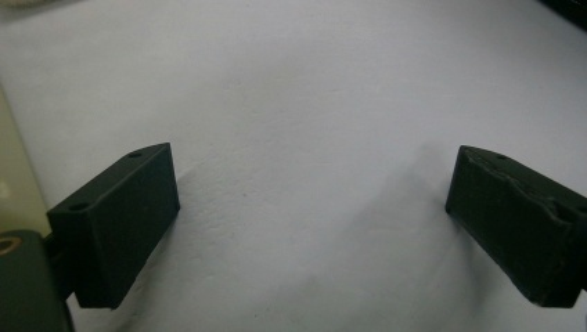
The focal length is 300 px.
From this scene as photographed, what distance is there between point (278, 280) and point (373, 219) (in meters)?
0.037

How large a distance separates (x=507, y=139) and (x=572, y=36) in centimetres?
7.6

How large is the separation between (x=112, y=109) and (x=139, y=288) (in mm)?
67

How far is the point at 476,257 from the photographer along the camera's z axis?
0.097 metres

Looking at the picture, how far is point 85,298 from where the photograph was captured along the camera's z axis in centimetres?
6.2

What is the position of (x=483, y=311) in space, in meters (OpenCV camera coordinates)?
(0.058, 0.044, 0.091)

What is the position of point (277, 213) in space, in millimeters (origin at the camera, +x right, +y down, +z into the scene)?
(-5, 16, 100)

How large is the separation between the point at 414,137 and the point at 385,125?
0.012m

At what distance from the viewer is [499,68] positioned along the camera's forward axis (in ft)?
0.436

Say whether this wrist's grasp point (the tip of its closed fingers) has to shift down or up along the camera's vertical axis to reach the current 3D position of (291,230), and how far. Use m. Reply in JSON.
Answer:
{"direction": "down", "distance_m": 0.019}

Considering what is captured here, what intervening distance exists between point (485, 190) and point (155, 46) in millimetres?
132

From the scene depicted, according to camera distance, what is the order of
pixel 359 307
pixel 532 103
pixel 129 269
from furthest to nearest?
pixel 532 103 > pixel 359 307 > pixel 129 269

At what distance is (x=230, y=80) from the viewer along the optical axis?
12.2 centimetres

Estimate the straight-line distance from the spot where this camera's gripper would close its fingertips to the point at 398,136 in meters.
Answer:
0.033

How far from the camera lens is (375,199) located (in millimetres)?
104

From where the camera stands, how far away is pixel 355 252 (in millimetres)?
96

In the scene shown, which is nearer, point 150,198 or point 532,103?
point 150,198

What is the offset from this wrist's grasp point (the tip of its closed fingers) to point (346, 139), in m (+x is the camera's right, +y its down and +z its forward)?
(0.010, -0.012, 0.002)

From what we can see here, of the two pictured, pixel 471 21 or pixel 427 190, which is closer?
pixel 427 190

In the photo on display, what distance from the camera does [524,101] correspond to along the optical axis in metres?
0.126

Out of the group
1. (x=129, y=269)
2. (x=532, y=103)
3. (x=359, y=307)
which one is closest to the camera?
(x=129, y=269)

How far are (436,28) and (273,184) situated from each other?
110 mm

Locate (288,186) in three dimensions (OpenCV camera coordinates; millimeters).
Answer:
(-2, 7, 105)

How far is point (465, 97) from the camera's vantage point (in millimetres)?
125

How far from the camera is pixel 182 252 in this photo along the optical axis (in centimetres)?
9.4

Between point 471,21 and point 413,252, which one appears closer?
point 413,252

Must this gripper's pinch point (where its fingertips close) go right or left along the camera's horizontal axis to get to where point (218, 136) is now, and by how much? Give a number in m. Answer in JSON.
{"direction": "left", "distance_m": 0.038}
